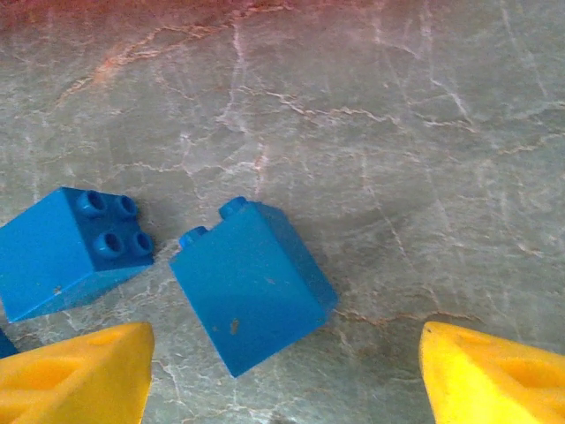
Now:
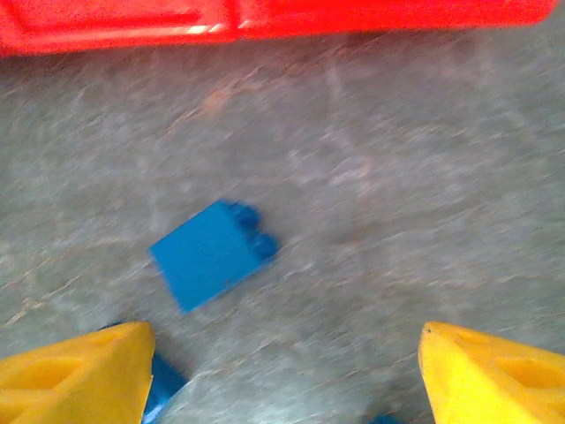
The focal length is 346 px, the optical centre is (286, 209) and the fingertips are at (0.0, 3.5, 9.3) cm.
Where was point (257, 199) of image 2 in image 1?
[141, 189]
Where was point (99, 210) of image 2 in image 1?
out of view
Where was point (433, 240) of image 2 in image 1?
[336, 256]
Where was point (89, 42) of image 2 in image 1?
out of view
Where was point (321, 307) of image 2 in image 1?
[200, 325]
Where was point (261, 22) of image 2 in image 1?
out of view
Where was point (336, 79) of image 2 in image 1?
[241, 46]
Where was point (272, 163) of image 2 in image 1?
[161, 147]
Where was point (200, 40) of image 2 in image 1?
out of view
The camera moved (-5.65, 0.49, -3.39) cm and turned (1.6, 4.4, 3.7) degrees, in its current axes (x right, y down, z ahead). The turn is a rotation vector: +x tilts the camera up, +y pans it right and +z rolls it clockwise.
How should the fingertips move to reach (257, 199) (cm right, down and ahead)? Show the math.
Match in image 1: (141, 189)
Lens distortion: small
With the camera's turn undone = (141, 189) rotated by (-1.6, -4.4, -3.7) degrees = (108, 209)
Shift in x = 108 − 257 = -149 px
Pixels from centre = 108 − 286 = -178 px
Depth = (focal length × move right − pixels from centre × move ahead) / shift = (346 × (-5.65) − (-178) × (-3.39)) / (-149) = (-1954.9 − 603.42) / (-149) = -2558.32 / (-149) = 17.2 cm
Right of the camera = (x − centre x) × depth / focal length = (257 − 286) × 17.2 / 346 = -1.4 cm
Down from the camera = (y − centre y) × depth / focal length = (199 − 209) × 17.2 / 346 = -0.5 cm
Offset = (right, down, depth) − fingertips = (-1.4, -0.5, 17.2) − (0.0, 3.5, 9.3) = (-1.4, -4.0, 7.9) cm
Between the fingers? no
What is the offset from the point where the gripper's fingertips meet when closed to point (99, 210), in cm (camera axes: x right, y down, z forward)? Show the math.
Match in image 1: out of view, so can't triangulate
Estimated depth ≈ 18.6 cm
Right of the camera = (x − centre x) × depth / focal length = (99 − 286) × 18.6 / 346 = -10.1 cm
Down from the camera = (y − centre y) × depth / focal length = (210 − 209) × 18.6 / 346 = 0.1 cm
Offset = (right, down, depth) − fingertips = (-10.1, 0.1, 18.6) − (0.0, 3.5, 9.3) = (-10.1, -3.4, 9.3) cm
Between the fingers? no
